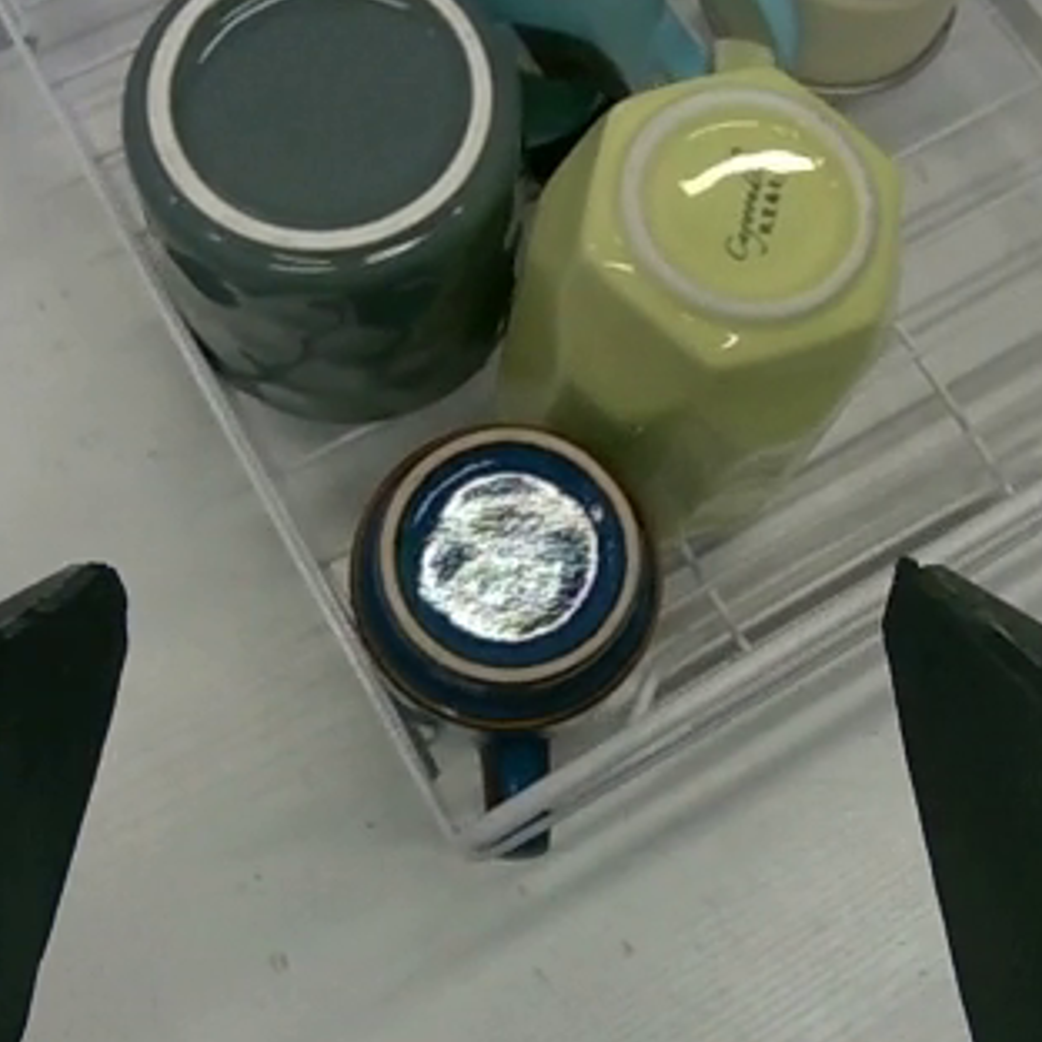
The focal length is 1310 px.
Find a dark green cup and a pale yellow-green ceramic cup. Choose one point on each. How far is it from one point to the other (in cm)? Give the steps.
Dark green cup: pixel (318, 105), depth ≈ 26.7 cm
Pale yellow-green ceramic cup: pixel (713, 258), depth ≈ 23.8 cm
Gap across the image ≈ 8.5 cm
Depth gap = 26.7 − 23.8 = 2.9 cm
Straight-line distance = √(gap across the image² + depth gap²) = √(8.5² + 2.9²) = 9.0 cm
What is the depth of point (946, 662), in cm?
12.7
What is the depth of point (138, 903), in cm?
34.3
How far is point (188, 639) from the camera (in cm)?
36.4
